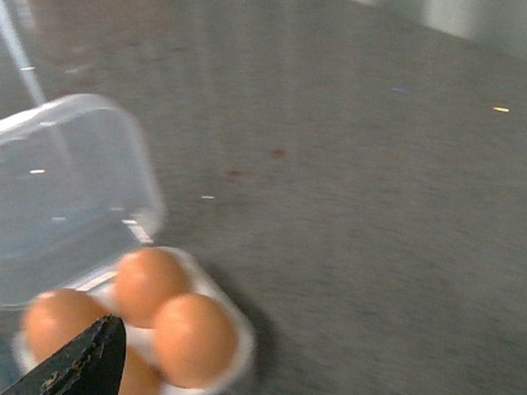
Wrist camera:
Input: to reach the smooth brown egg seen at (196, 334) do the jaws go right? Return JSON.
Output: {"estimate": false}
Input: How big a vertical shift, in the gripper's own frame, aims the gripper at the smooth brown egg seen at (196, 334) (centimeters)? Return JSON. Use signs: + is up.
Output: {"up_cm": -9.3}
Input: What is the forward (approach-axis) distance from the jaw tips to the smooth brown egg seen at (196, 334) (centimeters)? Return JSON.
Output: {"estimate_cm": 9.8}
